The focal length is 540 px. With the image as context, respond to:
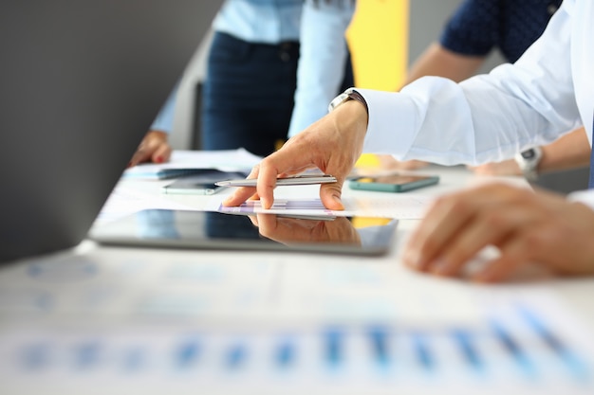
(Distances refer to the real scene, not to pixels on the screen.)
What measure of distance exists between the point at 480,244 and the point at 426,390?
0.14 meters

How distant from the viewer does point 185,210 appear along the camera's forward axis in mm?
577

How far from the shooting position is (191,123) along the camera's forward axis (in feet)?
10.2

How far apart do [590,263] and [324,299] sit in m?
0.17

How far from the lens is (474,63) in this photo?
5.68 ft

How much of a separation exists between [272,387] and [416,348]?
2.7 inches

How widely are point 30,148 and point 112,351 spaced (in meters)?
0.18

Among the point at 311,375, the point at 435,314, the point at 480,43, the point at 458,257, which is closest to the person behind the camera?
the point at 311,375

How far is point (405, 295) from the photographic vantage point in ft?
0.98

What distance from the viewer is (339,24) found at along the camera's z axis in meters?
1.51

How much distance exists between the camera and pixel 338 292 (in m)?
0.30

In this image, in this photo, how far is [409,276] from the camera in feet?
1.11

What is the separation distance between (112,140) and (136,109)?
0.10 feet

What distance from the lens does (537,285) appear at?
32 cm

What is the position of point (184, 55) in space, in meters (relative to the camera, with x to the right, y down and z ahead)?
(-0.09, -0.12, 0.45)

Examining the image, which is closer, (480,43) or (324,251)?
(324,251)

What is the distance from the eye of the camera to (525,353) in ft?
0.75

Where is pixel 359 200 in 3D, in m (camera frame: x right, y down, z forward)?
(0.09, 0.00, 0.80)

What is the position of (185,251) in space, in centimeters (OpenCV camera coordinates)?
(-8, 4, 39)

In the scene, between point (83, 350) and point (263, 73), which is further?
point (263, 73)

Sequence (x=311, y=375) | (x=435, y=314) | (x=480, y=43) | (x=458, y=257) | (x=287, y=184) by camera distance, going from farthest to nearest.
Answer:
(x=480, y=43)
(x=287, y=184)
(x=458, y=257)
(x=435, y=314)
(x=311, y=375)

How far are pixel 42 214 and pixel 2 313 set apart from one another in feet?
0.38
